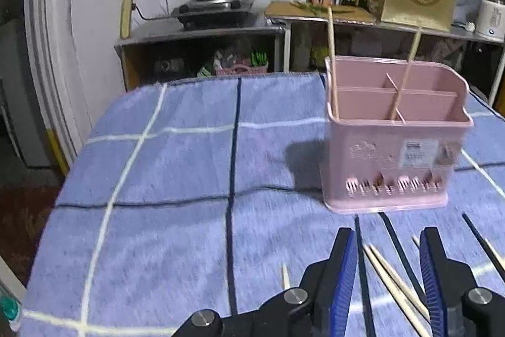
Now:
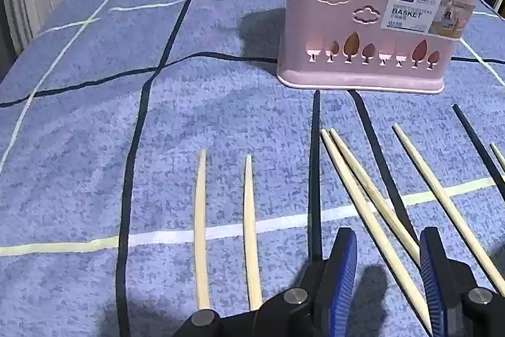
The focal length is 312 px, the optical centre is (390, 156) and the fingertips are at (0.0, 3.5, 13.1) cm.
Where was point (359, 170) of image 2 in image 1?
[392, 272]
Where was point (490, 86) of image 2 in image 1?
[484, 190]
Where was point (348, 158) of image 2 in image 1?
[384, 264]
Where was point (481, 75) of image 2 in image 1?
[477, 181]
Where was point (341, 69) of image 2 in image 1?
[372, 197]
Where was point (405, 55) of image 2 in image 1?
[417, 183]
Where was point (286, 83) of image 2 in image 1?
[332, 210]
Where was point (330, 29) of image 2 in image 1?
[362, 171]
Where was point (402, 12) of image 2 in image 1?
[412, 156]
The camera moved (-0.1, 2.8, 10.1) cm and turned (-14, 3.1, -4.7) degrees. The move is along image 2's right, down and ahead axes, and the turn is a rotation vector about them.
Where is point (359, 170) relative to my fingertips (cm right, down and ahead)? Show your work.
In image 1: (392, 272)
Lens distortion: too large to triangulate
Estimated depth ~ 19.0 cm
Right of the camera = (x - centre x) * depth / focal length = (359 - 390) * 19.0 / 312 = -1.9 cm
Down from the camera = (y - centre y) * depth / focal length = (170 - 156) * 19.0 / 312 = 0.9 cm
From the fingertips = (right, down, depth) - fingertips = (-1.9, 0.9, 19.0) - (0.0, 3.5, 13.1) = (-1.9, -2.6, 5.9) cm
Between the fingers? no
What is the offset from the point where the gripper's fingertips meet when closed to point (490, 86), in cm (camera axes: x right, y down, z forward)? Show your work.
In image 1: (484, 190)
Lens distortion: too large to triangulate
Estimated depth ~ 30.0 cm
Right of the camera ~ 10.2 cm
Down from the camera ~ -7.1 cm
From the fingertips = (right, down, depth) - fingertips = (10.2, -7.1, 30.0) - (0.0, 3.5, 13.1) = (10.2, -10.6, 16.9) cm
Between the fingers? no
